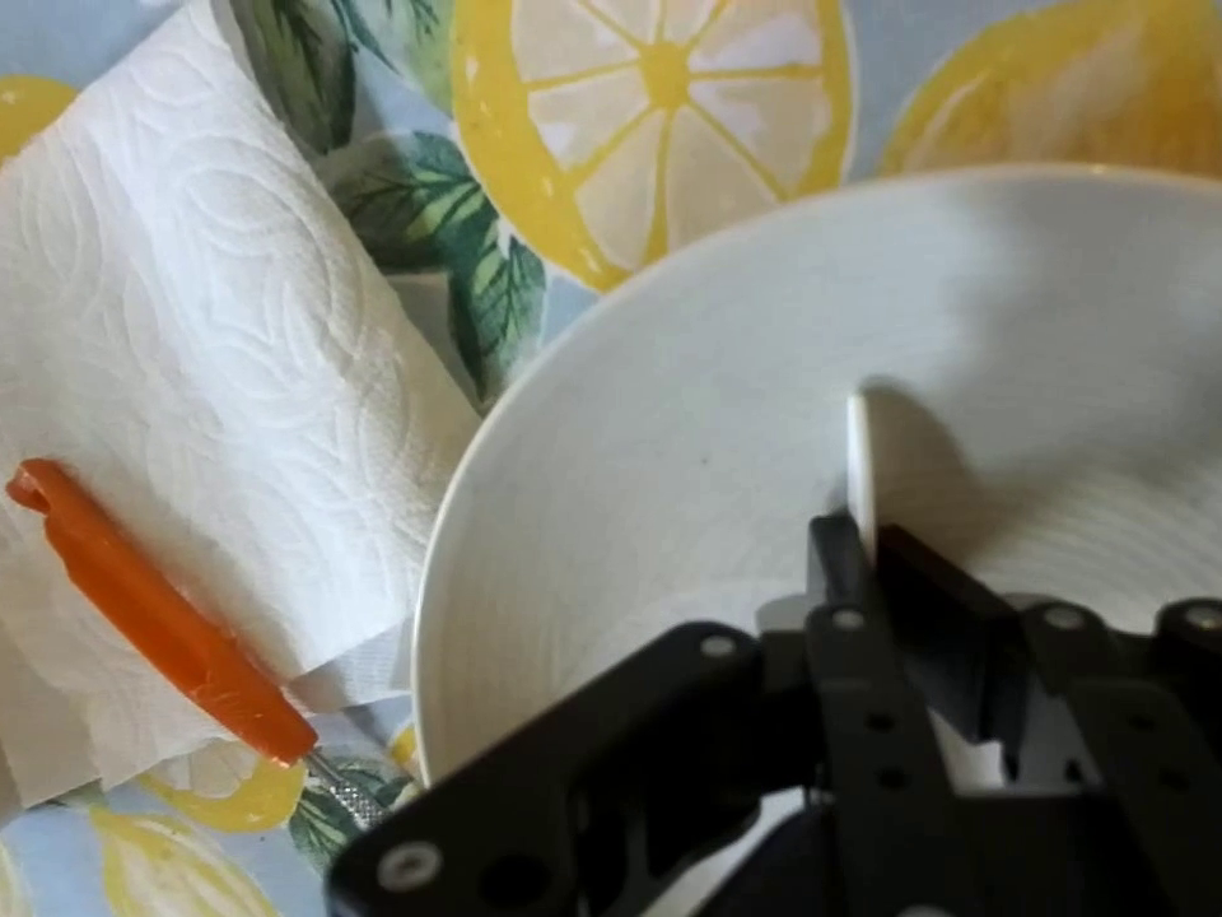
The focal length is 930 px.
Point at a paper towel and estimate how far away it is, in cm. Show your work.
Position in the image: (177, 330)
Edge pixels: (40, 134), (282, 682)
Size in pixels = sqrt((282 - 40)^2 + (682 - 134)^2) = 599 px
Real size ≈ 14.0 cm
Depth = focal length * real size / size in pixels = 930 * 14.0 / 599 = 21.7 cm
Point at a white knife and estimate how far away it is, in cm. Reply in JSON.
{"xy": [859, 464], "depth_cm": 16.5}
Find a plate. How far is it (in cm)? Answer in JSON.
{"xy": [623, 408], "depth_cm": 16.8}
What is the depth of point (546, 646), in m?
0.183
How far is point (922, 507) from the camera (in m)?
0.173
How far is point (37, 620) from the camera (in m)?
0.260
